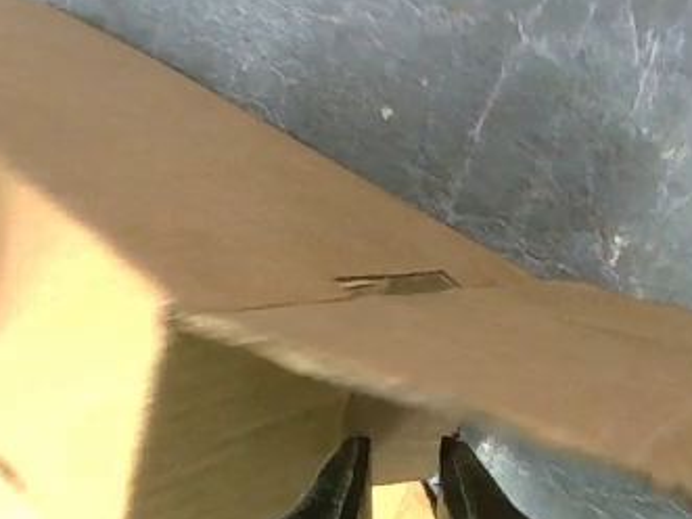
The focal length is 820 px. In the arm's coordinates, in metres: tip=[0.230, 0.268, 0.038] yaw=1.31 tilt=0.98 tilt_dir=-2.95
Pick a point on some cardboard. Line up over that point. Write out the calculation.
Cardboard: pixel (155, 302)
Where the gripper would land: (402, 461)
Offset right in the picture ≈ 0.009 m, after correcting for the viewing angle (in raw pixels, the point is left of the landing spot)
Offset up in the picture ≈ 0.027 m
Picture right, in the arm's axes = (cos(yaw), sin(yaw)) = (cos(1.31), sin(1.31)) = (0.258, 0.966)
Picture up, in the arm's axes = (-sin(yaw), cos(yaw)) = (-0.966, 0.258)
Move = offset right · picture right + offset up · picture up = 0.009 · (0.258, 0.966) + 0.027 · (-0.966, 0.258) = (-0.024, 0.016) m
New position = tip + move = (0.230, 0.268) + (-0.024, 0.016) = (0.206, 0.284) m
Length of the move = √((-0.024)² + 0.016²) = 0.029 m
Already lined up (within 0.02 m)? 0.029 ≥ 0.02, so no
